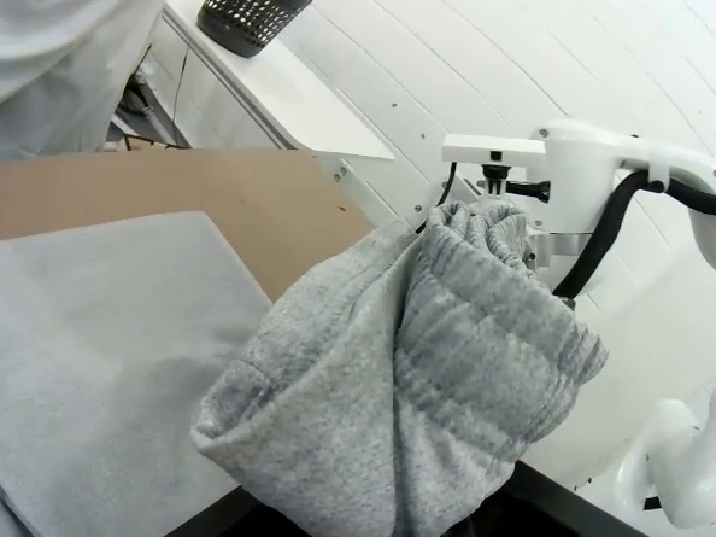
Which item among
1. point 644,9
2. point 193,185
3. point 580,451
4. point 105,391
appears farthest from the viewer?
point 580,451

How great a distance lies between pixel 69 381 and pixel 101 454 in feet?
0.159

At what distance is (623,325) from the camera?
1530mm

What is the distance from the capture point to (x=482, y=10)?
56.89 inches

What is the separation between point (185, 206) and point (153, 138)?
64.87 inches

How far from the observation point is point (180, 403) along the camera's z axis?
0.265 metres

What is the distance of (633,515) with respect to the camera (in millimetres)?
525

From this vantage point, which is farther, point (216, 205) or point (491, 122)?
point (491, 122)

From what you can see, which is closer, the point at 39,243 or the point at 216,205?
the point at 39,243

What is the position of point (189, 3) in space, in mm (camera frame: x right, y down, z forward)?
(-454, -721, 968)

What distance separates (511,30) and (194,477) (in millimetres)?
1737

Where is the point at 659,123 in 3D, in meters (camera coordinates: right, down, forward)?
(1.183, -0.565, 1.349)

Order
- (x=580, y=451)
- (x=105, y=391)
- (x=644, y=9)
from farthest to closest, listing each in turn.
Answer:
(x=580, y=451)
(x=644, y=9)
(x=105, y=391)

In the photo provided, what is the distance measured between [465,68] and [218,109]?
114.0cm

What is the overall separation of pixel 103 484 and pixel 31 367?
0.080m

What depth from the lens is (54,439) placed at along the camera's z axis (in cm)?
18.5

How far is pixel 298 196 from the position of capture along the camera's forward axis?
60.6cm

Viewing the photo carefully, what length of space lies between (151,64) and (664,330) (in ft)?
8.917

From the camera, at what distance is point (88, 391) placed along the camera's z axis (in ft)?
0.725

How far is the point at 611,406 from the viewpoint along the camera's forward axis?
62.71 inches

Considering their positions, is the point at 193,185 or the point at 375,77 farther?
the point at 375,77

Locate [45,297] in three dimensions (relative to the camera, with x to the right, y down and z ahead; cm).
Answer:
(-20.6, 1.9, 23.5)

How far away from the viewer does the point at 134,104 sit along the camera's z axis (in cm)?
182.2
